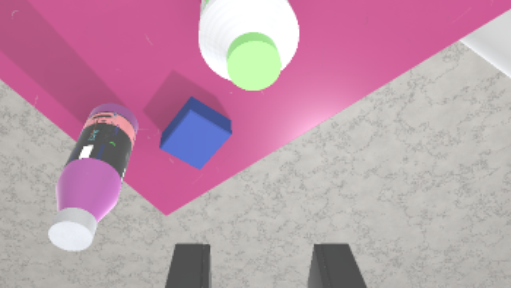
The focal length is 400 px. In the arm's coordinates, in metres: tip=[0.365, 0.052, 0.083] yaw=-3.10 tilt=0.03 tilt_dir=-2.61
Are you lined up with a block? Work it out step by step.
Block: pixel (196, 133)
Going straight down, the gripper lands at: (239, 79)
Error right in the image ≈ -0.033 m
Error up in the image ≈ -0.112 m
Image right, in the arm's axes = (cos(yaw), sin(yaw)) = (cos(-3.10), sin(-3.10)) = (-0.999, -0.042)
Image up, in the arm's axes = (-sin(yaw), cos(yaw)) = (0.042, -0.999)
Move = error right × image right + error up × image up = -0.033 × (-0.999, -0.042) + (-0.112) × (0.042, -0.999) = (0.028, 0.113) m
Goal = tip + move = (0.365, 0.052) + (0.028, 0.113) = (0.393, 0.165) m
Length of the move = √(0.028² + 0.113²) = 0.116 m
Lined up (within 0.02 m)? 0.116 ≥ 0.02, so no
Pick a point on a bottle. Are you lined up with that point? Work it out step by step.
Bottle: pixel (246, 24)
Going straight down, the gripper lands at: (239, 79)
Error right in the image ≈ 0.005 m
Error up in the image ≈ 0.025 m
Image right, in the arm's axes = (cos(yaw), sin(yaw)) = (cos(-3.10), sin(-3.10)) = (-0.999, -0.042)
Image up, in the arm's axes = (-sin(yaw), cos(yaw)) = (0.042, -0.999)
Move = error right × image right + error up × image up = 0.005 × (-0.999, -0.042) + 0.025 × (0.042, -0.999) = (-0.004, -0.025) m
Goal = tip + move = (0.365, 0.052) + (-0.004, -0.025) = (0.361, 0.027) m
Length of the move = √((-0.004)² + (-0.025)²) = 0.025 m
Lined up (within 0.02 m)? 0.025 ≥ 0.02, so no
